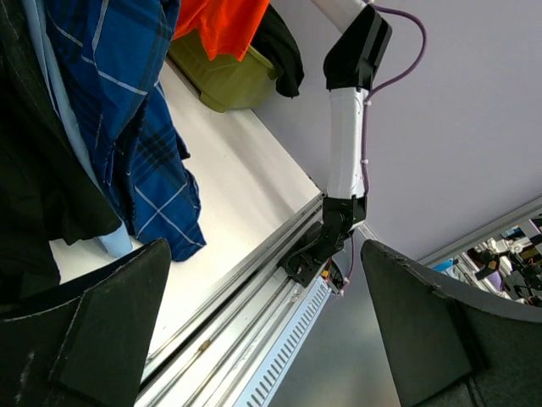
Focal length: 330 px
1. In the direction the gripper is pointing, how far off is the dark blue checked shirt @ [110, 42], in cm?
The dark blue checked shirt @ [110, 42]: 15.8 cm.
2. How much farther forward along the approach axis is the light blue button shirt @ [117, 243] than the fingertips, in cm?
About 13.7 cm, forward only.
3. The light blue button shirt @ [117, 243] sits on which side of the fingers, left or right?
Left.
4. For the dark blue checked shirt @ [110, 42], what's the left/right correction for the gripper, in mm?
Just about 115 mm to the left.
